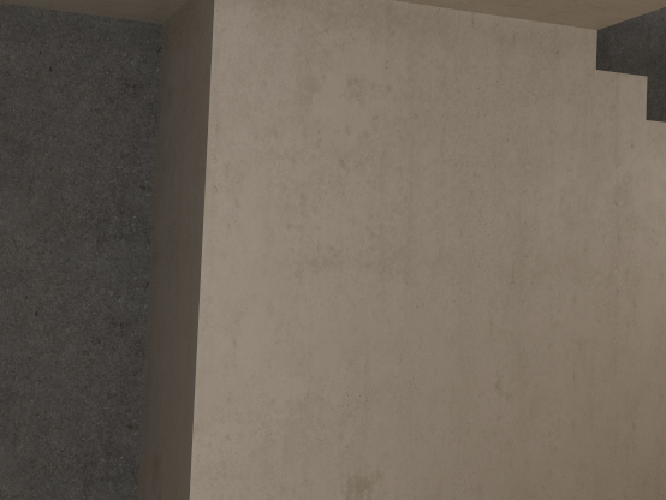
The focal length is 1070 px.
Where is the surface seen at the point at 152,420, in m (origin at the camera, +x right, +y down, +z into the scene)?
(-0.73, 0.68, 4.25)

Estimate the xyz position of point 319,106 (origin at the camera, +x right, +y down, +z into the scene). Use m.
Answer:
(-0.05, -0.52, 3.88)

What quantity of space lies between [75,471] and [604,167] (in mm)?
2471

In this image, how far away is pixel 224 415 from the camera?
12.2ft

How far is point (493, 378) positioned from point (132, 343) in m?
1.47

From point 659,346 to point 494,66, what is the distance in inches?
52.6

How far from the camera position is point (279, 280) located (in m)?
3.81

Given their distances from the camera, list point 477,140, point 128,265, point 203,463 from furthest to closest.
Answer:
1. point 128,265
2. point 477,140
3. point 203,463

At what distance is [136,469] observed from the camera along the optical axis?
4402mm

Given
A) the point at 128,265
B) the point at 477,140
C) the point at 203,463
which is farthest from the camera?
the point at 128,265

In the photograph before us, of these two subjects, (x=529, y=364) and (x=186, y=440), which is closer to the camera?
(x=186, y=440)

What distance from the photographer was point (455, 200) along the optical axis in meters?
4.09

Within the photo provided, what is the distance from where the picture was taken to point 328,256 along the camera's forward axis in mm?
3889

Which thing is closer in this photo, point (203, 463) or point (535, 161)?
point (203, 463)

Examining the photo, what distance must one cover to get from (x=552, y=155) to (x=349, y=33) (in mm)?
968

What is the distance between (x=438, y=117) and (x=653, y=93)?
1.85 m

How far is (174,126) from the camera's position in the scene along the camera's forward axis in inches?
164

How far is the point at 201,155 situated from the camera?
3.78 m

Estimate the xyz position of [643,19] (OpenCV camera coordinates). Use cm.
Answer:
(155, -115, 544)

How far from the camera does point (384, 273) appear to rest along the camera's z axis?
397 cm

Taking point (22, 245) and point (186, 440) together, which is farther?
point (22, 245)

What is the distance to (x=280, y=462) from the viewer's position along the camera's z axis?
380 cm

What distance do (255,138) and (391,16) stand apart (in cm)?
72
